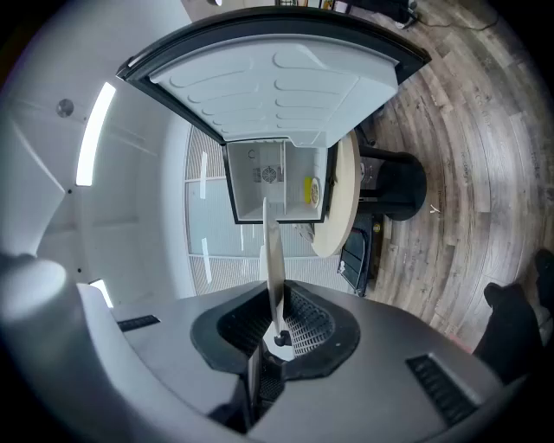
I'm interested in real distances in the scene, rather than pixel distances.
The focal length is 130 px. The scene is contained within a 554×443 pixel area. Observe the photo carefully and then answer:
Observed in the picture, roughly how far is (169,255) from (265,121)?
2.41 meters

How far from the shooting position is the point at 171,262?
1.74 m

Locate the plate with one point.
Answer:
(273,252)

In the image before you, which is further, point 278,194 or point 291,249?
point 291,249

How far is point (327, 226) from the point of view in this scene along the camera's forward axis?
0.65m

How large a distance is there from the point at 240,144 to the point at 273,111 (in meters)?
0.38

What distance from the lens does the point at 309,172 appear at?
0.69 metres

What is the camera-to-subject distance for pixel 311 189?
678mm

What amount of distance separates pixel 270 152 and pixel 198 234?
5.298ft

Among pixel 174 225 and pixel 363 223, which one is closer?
pixel 363 223

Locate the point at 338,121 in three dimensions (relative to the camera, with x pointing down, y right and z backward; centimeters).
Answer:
(-25.0, 15.4, -27.0)

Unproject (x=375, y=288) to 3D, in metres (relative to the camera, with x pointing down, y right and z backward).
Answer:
(0.703, 0.980, -1.053)

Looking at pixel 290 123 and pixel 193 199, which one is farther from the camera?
pixel 193 199

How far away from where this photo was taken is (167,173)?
1640 mm

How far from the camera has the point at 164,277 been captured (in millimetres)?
1758

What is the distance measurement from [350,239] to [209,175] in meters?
1.96

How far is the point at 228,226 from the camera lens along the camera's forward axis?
65.61 inches

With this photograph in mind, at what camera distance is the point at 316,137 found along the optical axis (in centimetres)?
37.4
